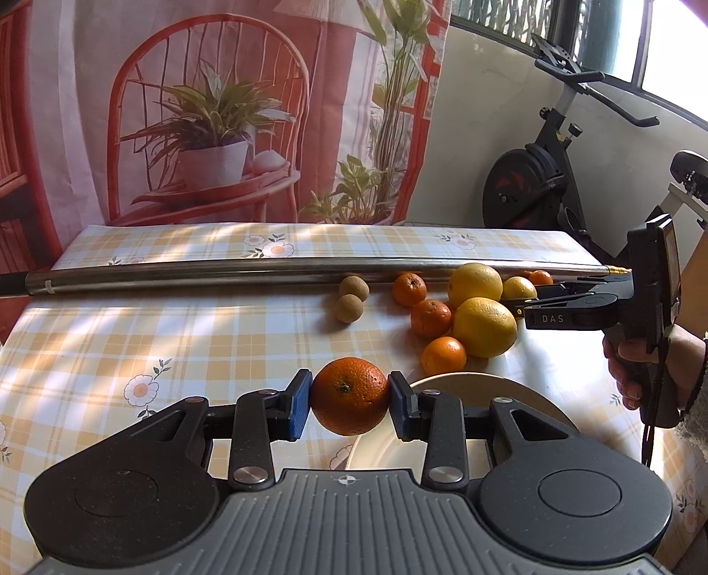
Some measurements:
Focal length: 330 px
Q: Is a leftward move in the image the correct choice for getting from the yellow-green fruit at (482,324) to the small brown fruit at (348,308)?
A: yes
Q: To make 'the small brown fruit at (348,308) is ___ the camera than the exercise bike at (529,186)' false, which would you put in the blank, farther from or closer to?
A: farther from
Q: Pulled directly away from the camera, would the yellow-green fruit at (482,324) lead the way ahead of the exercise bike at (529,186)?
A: no
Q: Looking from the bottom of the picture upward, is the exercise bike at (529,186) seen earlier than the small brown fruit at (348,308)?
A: no
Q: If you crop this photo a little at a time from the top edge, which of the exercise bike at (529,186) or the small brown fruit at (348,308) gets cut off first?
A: the exercise bike
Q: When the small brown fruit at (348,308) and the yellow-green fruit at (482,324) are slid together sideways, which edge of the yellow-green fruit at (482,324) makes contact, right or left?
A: left
